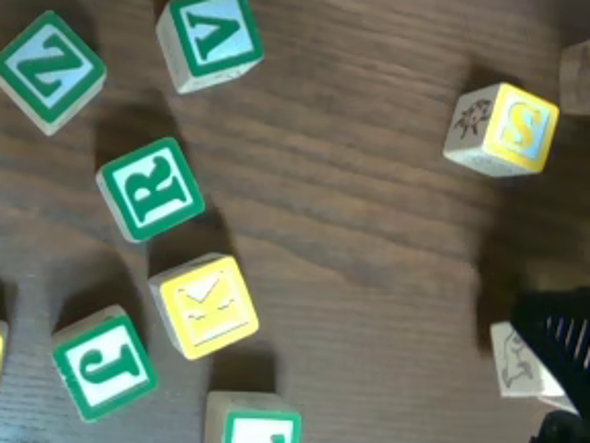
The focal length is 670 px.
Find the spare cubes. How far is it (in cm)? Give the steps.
Position in the image: (148, 189)
Opposite edges: (109, 210), (190, 170)
Size in the image = sqrt((190 - 109)**2 + (210 - 170)**2) = 90 px
Physical size ~ 3.2 cm
Distance from the camera = focal length * physical size / size in the image = 670 * 3.2 / 90 = 23.8 cm
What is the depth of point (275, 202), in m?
0.282
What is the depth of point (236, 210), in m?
0.278
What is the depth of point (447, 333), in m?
0.298
